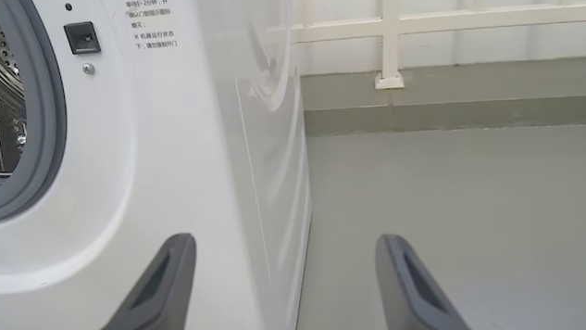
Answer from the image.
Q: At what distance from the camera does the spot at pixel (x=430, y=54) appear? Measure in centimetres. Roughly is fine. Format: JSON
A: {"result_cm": 121}
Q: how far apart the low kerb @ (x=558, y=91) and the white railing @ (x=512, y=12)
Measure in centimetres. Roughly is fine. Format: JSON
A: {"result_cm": 20}
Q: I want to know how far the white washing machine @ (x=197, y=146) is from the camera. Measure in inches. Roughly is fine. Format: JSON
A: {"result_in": 13}
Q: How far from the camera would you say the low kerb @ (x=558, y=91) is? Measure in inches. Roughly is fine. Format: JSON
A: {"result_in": 42}
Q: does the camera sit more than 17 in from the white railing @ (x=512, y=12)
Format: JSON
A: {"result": true}
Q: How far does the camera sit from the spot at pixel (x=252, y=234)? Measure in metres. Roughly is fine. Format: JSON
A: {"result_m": 0.40}
